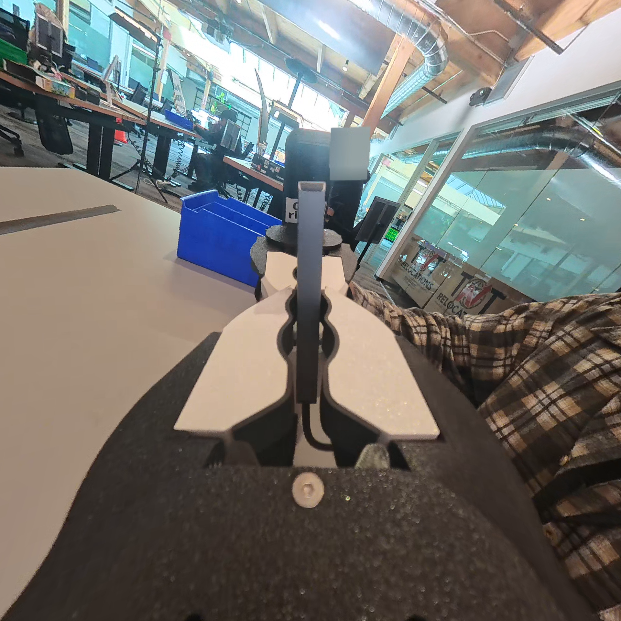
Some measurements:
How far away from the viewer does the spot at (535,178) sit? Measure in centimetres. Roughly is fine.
286 centimetres.
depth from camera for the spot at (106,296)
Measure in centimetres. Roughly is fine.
31 centimetres.
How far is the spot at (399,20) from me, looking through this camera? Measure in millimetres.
2736 millimetres.
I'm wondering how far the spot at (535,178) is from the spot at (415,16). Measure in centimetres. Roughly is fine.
211 centimetres.
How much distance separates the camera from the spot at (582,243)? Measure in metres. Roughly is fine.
2.27 metres.
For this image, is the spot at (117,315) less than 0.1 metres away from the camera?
No.
